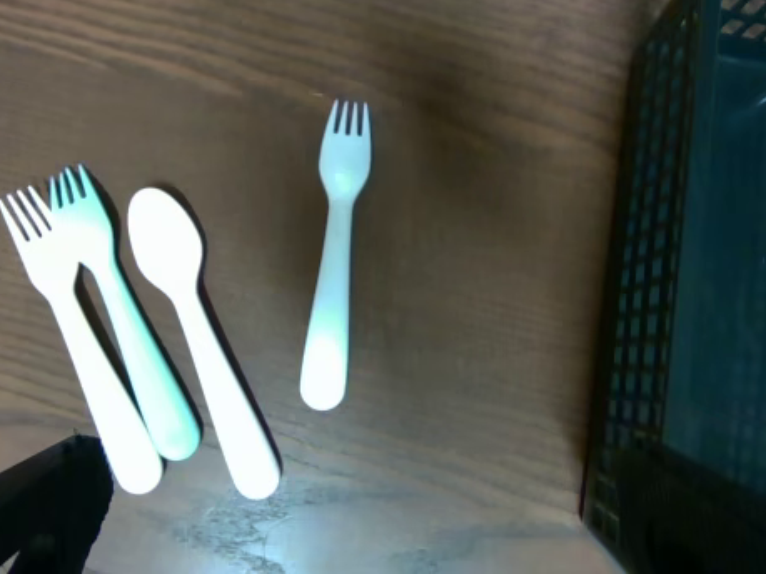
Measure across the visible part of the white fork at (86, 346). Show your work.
Physical size ≈ 16.6 cm
Endpoints: (19, 191), (149, 491)
Size in pixels = √((149 - 19)² + (491 - 191)²) = 327 px
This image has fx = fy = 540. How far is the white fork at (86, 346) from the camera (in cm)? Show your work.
Depth = focal length × physical size / size in pixels = 540 × 16.6 / 327 = 27.4 cm
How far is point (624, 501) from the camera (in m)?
0.09
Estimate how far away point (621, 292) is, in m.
0.26
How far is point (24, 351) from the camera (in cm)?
26.9
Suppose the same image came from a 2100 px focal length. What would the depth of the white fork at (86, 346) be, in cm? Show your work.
Depth = focal length × physical size / size in pixels = 2100 × 16.6 / 327 = 106.6 cm
